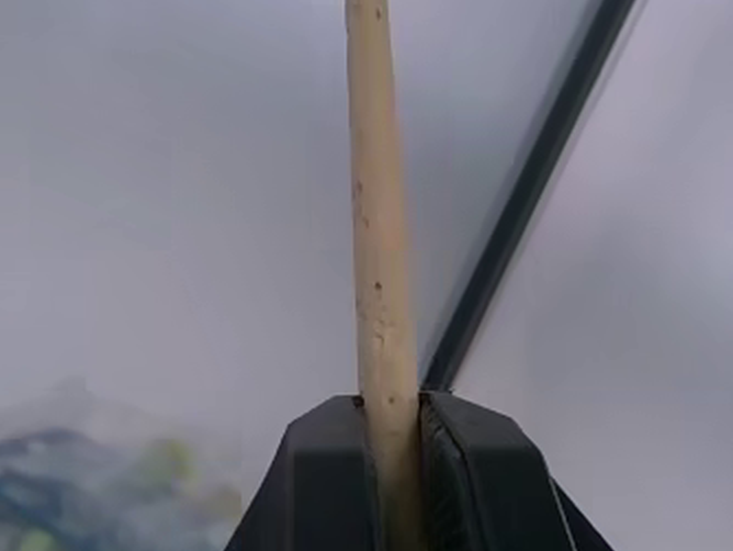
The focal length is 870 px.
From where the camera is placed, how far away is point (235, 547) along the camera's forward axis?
0.068m

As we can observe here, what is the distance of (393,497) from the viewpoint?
0.284 feet

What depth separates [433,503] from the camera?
0.081 meters

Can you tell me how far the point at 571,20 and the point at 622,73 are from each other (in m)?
0.084

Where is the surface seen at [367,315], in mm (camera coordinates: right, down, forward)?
(0, 4, 96)

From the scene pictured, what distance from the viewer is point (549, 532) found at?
0.068 m

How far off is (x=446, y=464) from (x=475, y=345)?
3.151 ft

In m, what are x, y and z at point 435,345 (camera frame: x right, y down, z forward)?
(0.078, 0.081, 0.998)

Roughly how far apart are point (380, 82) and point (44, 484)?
0.429m

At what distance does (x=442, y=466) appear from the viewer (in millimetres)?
79

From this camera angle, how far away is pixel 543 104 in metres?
0.973

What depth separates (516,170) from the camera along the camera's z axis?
98.5cm

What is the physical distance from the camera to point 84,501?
45.9 cm

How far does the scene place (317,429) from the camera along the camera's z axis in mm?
81

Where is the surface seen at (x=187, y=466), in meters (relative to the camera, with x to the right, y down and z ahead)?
(-0.112, 0.120, 0.532)
